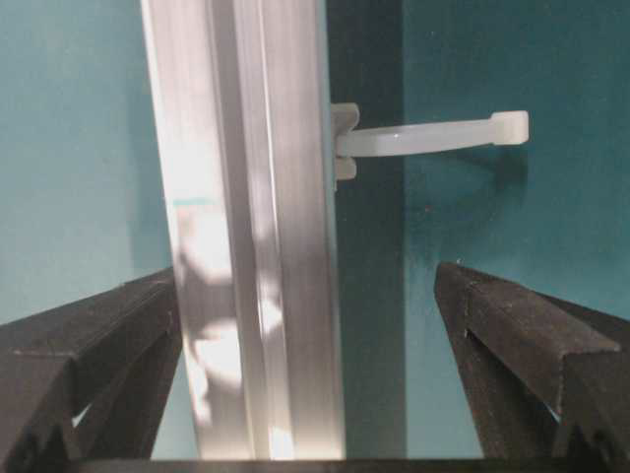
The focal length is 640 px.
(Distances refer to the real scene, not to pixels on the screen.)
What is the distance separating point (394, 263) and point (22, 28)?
0.102 m

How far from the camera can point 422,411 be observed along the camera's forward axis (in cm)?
17.6

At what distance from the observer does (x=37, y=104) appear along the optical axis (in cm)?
14.7

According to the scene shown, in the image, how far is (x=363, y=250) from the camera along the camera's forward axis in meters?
0.160

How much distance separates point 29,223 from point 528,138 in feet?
0.394

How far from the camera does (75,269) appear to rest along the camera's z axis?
16.1 cm

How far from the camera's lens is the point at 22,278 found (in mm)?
162

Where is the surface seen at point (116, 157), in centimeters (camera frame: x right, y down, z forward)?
(-4.6, -2.1, 15.1)

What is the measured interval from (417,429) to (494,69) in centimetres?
9.8

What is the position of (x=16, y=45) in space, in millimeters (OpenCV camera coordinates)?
(-66, -45, 143)

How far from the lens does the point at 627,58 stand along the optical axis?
143 millimetres

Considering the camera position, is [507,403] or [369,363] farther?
[369,363]

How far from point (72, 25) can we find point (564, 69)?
110 millimetres

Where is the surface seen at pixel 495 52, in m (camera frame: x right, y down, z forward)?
(0.041, -0.043, 0.142)

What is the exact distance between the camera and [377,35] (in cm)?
14.1

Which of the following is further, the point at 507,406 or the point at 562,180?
the point at 562,180

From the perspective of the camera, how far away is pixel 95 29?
0.464ft

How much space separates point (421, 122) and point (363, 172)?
0.70 inches

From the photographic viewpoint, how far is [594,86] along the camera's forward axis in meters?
0.145

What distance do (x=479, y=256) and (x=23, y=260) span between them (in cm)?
11.4
